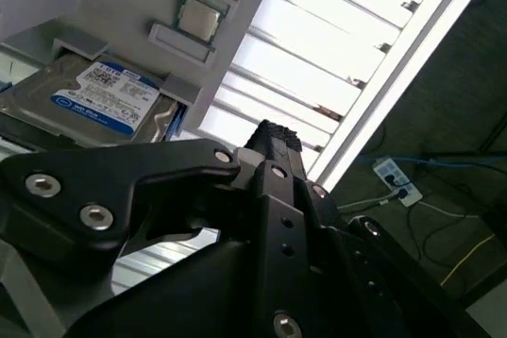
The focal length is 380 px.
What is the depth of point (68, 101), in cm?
25.9
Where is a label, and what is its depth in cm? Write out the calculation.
Location: (116, 97)
Opposite edges: (77, 80), (148, 111)
Apparent span = sqrt((148 - 77)**2 + (111 - 80)**2) = 77 px
Physical span ~ 5.7 cm
Depth = focal length * physical span / apparent span = 380 * 5.7 / 77 = 28.1 cm
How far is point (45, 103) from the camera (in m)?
0.24
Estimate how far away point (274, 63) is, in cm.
35.6
